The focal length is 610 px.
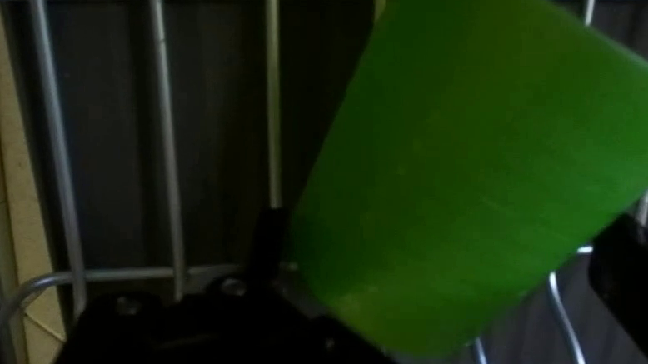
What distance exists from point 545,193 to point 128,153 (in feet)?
0.411

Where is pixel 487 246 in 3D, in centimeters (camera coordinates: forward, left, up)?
(12.7, -3.4, -1.3)

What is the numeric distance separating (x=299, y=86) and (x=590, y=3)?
92 mm

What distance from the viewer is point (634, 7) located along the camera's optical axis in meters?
0.193

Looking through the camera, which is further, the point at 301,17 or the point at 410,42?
the point at 301,17

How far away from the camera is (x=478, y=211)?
0.403 feet

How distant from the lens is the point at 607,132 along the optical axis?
10.9 centimetres

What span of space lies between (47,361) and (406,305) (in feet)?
0.624

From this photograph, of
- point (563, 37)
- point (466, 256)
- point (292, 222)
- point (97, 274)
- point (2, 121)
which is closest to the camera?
point (563, 37)

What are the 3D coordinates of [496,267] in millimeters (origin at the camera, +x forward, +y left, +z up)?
(130, -37, -18)

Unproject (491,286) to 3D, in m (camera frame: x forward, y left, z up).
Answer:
(0.134, -0.037, -0.023)

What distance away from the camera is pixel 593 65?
0.341 feet

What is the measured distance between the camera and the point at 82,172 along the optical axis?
18.8 centimetres

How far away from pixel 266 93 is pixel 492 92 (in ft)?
0.285

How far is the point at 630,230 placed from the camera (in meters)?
0.143

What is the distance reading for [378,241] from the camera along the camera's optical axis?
13.6 centimetres

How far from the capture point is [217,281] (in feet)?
0.389

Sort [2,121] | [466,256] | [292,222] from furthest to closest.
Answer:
[2,121]
[292,222]
[466,256]

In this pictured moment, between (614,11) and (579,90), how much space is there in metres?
0.106

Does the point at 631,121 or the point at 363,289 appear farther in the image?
the point at 363,289

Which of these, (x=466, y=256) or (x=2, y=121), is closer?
(x=466, y=256)

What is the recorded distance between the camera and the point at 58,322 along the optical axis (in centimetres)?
25.6
